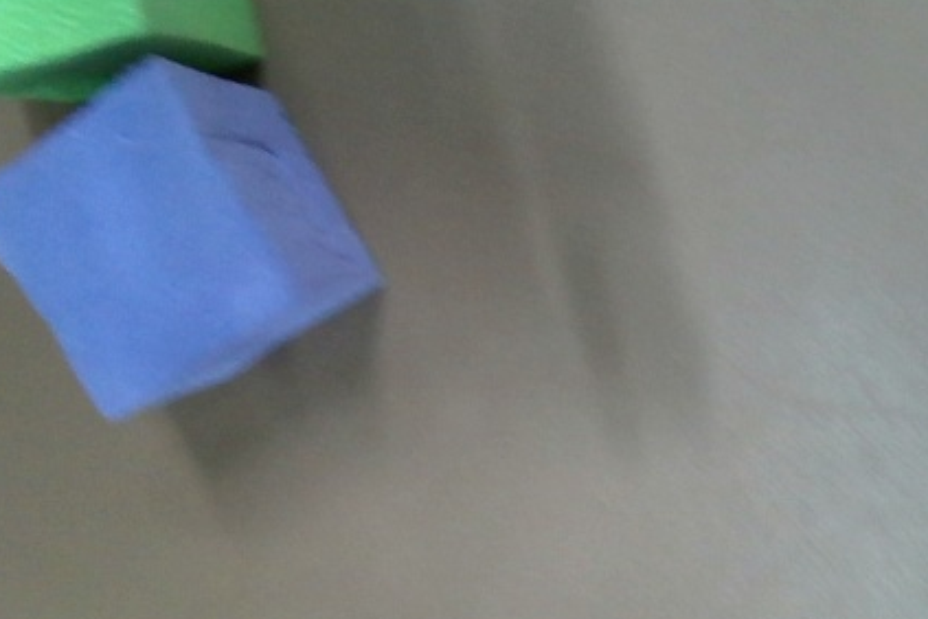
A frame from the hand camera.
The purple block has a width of 7.8 centimetres.
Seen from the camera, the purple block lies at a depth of 19.0 centimetres.
